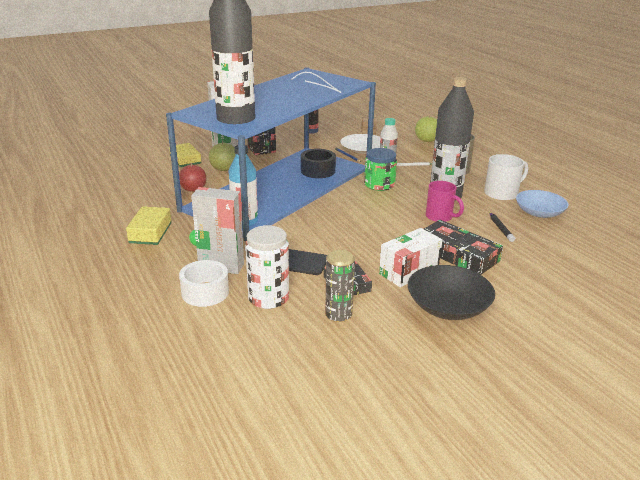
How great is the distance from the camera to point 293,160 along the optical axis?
6.034ft

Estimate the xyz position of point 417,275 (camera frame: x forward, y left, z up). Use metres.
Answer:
(1.271, -0.197, -0.072)

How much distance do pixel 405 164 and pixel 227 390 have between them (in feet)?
3.32

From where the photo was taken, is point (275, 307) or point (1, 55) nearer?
point (275, 307)

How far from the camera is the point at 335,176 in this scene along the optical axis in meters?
1.75

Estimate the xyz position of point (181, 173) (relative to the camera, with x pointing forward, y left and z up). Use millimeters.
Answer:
(1641, 361, 174)

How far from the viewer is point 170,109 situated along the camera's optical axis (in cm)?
224.7

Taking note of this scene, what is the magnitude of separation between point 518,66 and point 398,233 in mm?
1684

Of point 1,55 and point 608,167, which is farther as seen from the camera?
point 1,55

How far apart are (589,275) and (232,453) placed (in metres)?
0.86

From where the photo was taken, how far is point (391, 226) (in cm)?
152.4

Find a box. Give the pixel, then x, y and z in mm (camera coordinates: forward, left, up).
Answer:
[466,247], at (1362, -317, -16)

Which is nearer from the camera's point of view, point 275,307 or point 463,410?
point 463,410

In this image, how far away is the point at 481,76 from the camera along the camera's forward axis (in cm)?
267.2

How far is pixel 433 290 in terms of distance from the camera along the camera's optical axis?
127.9 centimetres

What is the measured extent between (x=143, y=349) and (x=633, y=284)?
100.0cm

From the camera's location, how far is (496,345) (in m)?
1.14

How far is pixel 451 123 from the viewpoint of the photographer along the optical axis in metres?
1.54
